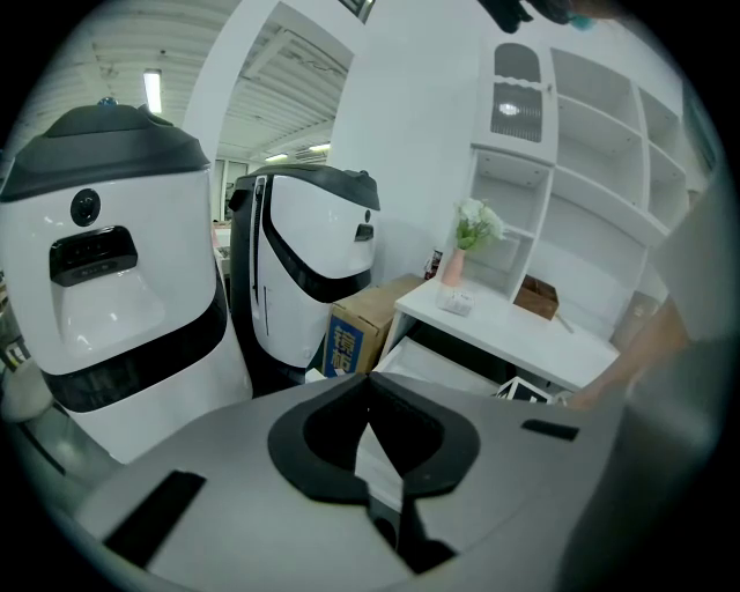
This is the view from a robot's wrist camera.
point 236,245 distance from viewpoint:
67 cm.
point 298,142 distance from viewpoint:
284 cm.
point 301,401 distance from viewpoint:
7 cm.
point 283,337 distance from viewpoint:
67 cm.
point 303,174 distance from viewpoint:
49 cm.
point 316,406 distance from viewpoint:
7 cm.
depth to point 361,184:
60 cm.
